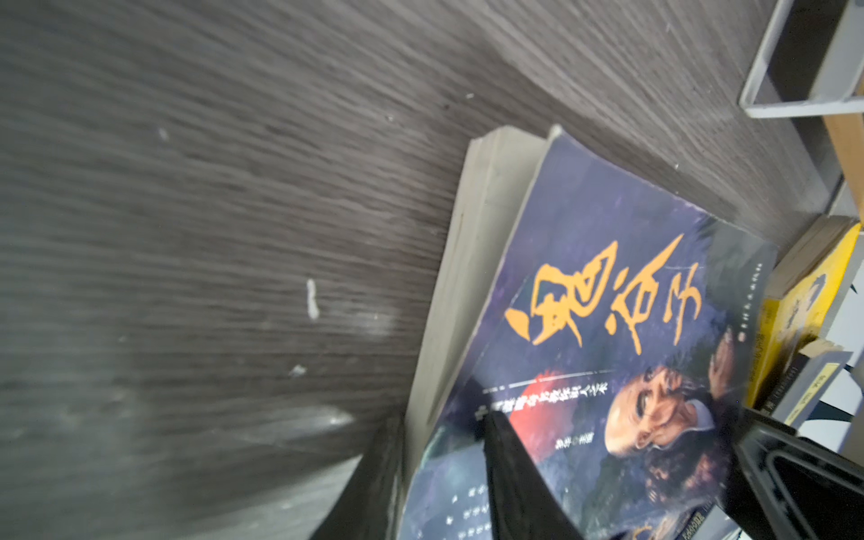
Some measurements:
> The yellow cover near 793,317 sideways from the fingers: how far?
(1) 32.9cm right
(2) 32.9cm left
(1) 32.9cm right
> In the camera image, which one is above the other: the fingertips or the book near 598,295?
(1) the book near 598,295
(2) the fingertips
(1) the book near 598,295
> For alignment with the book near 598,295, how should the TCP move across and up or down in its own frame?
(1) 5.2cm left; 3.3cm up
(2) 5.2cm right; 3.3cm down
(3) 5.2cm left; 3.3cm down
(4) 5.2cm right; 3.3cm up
(4) 5.2cm right; 3.3cm up
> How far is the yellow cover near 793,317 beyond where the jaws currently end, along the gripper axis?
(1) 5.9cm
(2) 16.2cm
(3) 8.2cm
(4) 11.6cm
(2) 16.2cm
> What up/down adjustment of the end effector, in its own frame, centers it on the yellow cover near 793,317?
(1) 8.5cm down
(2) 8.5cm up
(1) 8.5cm down
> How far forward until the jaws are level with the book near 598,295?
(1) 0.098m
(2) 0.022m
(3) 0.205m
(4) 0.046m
(2) 0.022m
